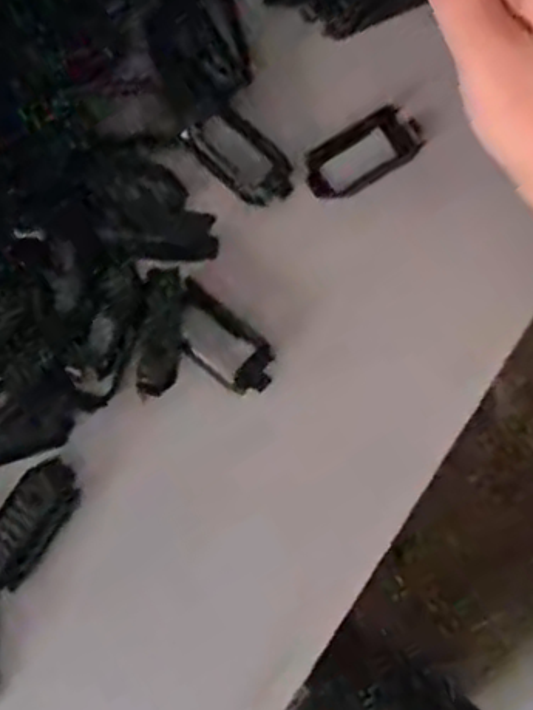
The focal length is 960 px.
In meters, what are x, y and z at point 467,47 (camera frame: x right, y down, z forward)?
(0.063, -0.097, 0.323)

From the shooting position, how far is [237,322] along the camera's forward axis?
38.0 cm

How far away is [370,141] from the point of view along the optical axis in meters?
0.404

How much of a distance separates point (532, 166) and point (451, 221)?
0.090 m

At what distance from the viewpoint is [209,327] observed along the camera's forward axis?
37.8 cm

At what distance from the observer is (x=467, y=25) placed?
12.72 inches

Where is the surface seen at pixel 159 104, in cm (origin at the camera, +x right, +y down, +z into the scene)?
(-4.4, -10.0, 39.4)

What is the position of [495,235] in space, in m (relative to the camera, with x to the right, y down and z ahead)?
(0.095, -0.049, 0.421)

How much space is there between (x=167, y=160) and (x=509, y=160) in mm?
132

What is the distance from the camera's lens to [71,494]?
14.14 inches

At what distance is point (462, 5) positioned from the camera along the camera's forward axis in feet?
1.063

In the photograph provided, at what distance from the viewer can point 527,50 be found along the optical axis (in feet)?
1.024

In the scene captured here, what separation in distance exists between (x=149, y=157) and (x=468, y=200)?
0.443 feet

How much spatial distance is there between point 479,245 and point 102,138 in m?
0.163

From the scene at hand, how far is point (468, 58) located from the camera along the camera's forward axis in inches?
12.71

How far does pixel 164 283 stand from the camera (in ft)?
1.234

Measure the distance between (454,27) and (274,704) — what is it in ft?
0.801

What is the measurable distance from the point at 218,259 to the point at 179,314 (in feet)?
0.089
